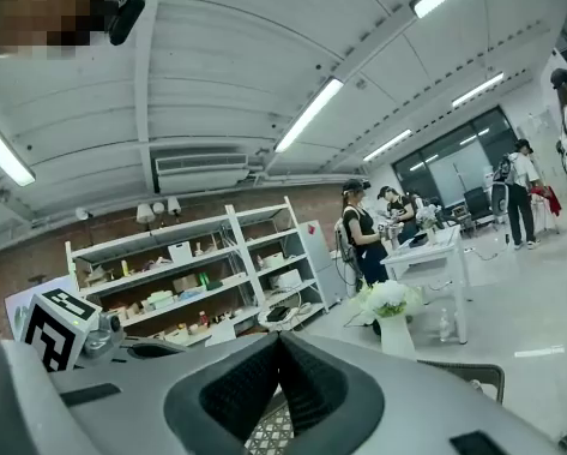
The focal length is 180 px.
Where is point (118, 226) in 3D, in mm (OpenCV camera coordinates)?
(-2389, -67, 2084)

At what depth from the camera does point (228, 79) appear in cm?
152.7

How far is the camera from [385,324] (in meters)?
0.390

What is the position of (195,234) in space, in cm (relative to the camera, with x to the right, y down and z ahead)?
(-126.6, 9.0, 246.8)

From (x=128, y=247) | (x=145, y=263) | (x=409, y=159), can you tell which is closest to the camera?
(x=128, y=247)

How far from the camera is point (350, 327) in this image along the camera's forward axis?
6.428ft

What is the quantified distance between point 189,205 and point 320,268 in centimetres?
236.1

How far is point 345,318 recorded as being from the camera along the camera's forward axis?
222.6cm

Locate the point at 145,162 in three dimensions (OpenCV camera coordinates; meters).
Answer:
(-1.644, -0.809, 1.826)

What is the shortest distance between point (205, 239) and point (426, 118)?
16.963 ft

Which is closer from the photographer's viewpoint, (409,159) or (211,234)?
(211,234)

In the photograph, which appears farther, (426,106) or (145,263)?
(426,106)

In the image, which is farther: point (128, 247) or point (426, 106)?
point (426, 106)

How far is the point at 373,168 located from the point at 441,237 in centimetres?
423.5

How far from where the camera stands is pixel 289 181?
12.022 feet

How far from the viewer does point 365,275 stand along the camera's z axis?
5.165 ft

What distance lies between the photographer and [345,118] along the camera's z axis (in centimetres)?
278.8

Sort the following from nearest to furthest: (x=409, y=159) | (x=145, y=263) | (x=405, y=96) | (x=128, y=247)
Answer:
(x=128, y=247) < (x=145, y=263) < (x=405, y=96) < (x=409, y=159)

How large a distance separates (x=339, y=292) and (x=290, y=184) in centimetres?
233.8

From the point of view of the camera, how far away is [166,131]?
1798 millimetres

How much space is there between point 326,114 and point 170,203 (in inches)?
100.90

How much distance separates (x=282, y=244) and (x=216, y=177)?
1594 mm

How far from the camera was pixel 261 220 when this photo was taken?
3214 mm
